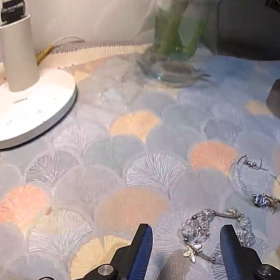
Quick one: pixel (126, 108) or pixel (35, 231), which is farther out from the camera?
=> pixel (126, 108)
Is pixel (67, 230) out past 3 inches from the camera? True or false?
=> True.
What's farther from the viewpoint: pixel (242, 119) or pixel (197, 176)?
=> pixel (242, 119)
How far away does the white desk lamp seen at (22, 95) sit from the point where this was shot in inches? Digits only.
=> 10.2
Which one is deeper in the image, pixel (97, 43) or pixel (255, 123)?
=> pixel (97, 43)
